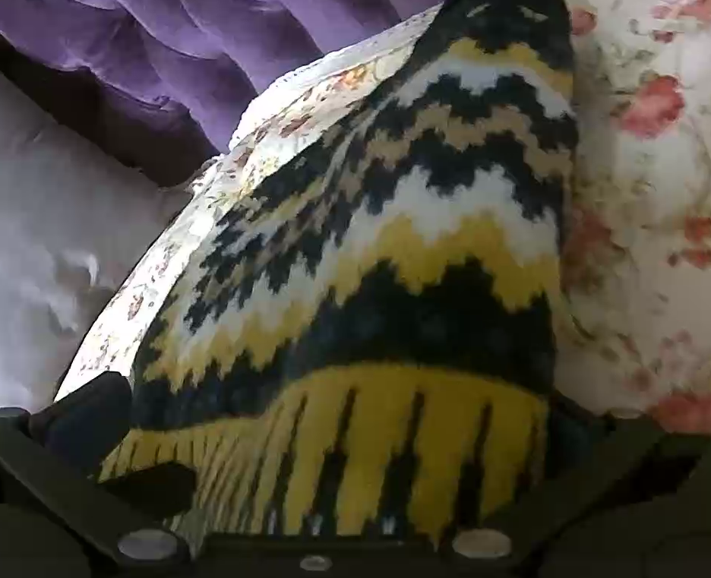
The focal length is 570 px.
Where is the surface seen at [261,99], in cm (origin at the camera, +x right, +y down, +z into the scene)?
(-7.9, -16.2, 45.6)

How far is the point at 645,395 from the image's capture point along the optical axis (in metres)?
0.112

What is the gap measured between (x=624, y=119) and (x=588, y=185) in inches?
1.00

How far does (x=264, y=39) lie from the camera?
16.56 inches

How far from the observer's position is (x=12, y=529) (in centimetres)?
5.3

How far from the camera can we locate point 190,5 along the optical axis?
16.36 inches

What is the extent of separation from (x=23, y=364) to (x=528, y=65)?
542 mm

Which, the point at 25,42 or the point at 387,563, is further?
the point at 25,42

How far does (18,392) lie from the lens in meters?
0.500

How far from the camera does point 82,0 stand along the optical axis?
17.55 inches

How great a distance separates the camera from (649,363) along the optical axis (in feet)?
0.375

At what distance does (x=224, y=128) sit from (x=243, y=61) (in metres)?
0.103

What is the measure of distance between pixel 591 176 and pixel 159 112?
511mm

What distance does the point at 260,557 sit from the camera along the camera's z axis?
5.7 cm

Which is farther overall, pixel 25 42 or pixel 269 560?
pixel 25 42

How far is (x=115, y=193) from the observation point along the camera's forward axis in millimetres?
499

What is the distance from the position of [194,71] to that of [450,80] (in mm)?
430

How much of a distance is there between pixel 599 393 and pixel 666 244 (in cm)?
4.0

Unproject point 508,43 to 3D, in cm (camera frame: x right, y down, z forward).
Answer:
(4.1, -6.4, 13.5)

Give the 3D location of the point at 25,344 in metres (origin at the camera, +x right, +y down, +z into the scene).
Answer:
(-0.328, 0.061, 0.492)

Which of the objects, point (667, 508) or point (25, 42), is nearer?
point (667, 508)
